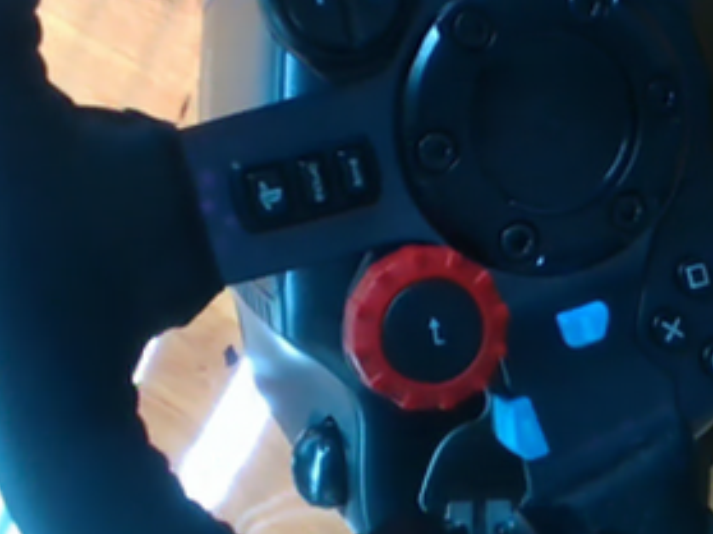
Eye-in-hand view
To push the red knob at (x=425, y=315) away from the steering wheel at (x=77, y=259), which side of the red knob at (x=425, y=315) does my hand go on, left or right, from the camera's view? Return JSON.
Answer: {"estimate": "left"}
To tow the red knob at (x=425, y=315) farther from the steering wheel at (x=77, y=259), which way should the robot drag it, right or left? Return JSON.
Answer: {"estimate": "right"}
